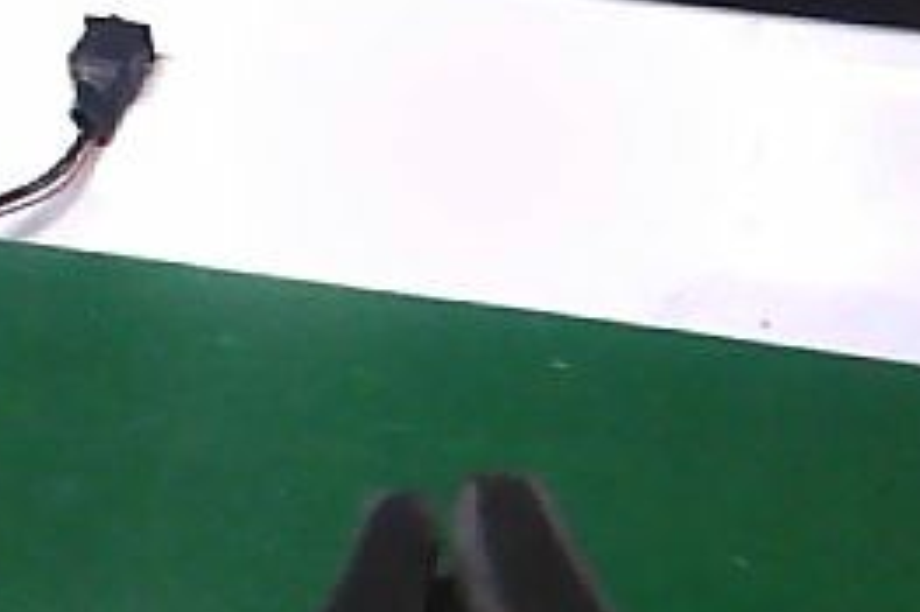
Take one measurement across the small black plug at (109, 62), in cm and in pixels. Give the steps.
Real span ≈ 3.6 cm
Edges: (81, 127), (128, 21)
Apparent span = √((128 − 81)² + (127 − 21)²) = 116 px
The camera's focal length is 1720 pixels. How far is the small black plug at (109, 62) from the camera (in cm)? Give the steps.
Distance = focal length × real span ÷ apparent span = 1720 × 3.6 ÷ 116 = 53.4 cm
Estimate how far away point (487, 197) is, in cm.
48.2
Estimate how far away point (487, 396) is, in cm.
35.5
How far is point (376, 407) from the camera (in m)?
0.354
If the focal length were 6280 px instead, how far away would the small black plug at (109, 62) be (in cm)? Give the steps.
Distance = focal length × real span ÷ apparent span = 6280 × 3.6 ÷ 116 = 194.9 cm
